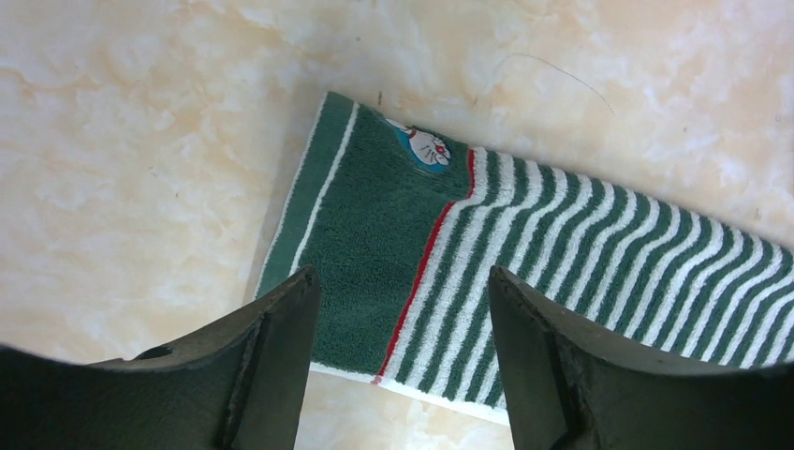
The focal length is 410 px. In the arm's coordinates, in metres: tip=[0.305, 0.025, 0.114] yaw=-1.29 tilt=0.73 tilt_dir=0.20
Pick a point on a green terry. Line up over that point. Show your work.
Green terry: pixel (415, 208)
Where the gripper would land: (393, 236)
Offset right in the image ≈ 0.013 m
Offset up in the image ≈ 0.017 m
Image right, in the arm's axes = (cos(yaw), sin(yaw)) = (cos(-1.29), sin(-1.29)) = (0.277, -0.961)
Image up, in the arm's axes = (-sin(yaw), cos(yaw)) = (0.961, 0.277)
Move = offset right × image right + offset up × image up = 0.013 × (0.277, -0.961) + 0.017 × (0.961, 0.277) = (0.020, -0.008) m
New position = tip + move = (0.305, 0.025) + (0.020, -0.008) = (0.325, 0.017) m
Distance to move = √(0.020² + (-0.008)²) = 0.022 m
Lined up before the move (within 0.02 m)? 0.022 ≥ 0.02, so no
